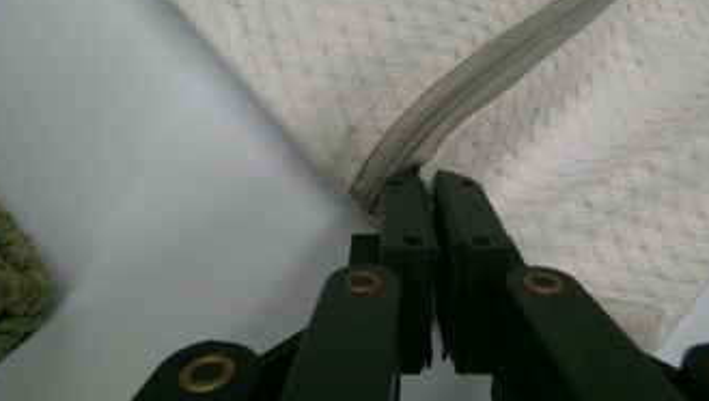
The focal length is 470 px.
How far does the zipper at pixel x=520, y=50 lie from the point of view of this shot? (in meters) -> About 0.117 m
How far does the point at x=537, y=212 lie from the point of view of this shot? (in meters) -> About 0.106 m
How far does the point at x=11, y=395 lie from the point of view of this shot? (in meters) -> About 0.102 m
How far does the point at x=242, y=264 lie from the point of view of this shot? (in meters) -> About 0.112 m
